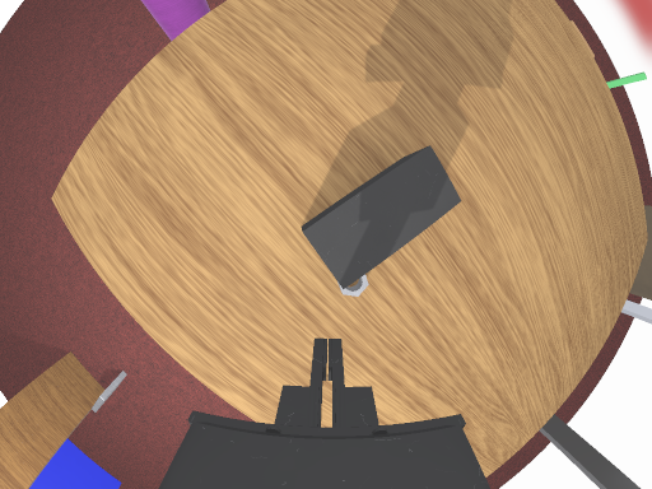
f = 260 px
**Could you check which is nearer to the camera, the nut at 355,288 or the block at 381,215?**
the block

**Compared with point 394,218, is point 498,327 farther from the camera?**
yes

**Please report the distance between the lens and point 358,170.**
approx. 17.5 centimetres

**Of point 176,447 and point 164,136, is the latter farther from the camera?**
no

